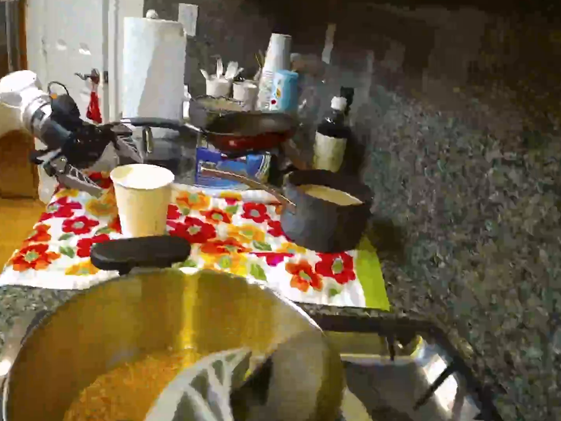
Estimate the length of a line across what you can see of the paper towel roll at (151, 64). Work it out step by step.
Actual size ≈ 14.8 cm
Edges: (122, 63), (184, 66)
Size in pixels = √((184 − 122)² + (66 − 63)²) = 62 px
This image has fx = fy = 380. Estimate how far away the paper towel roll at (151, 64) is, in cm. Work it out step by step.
Distance = focal length × actual size ÷ size in pixels = 380 × 14.8 ÷ 62 = 90.7 cm
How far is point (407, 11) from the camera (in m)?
0.68
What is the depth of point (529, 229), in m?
0.41
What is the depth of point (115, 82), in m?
1.58
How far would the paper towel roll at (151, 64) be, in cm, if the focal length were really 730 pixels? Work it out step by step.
Distance = focal length × actual size ÷ size in pixels = 730 × 14.8 ÷ 62 = 174.3 cm
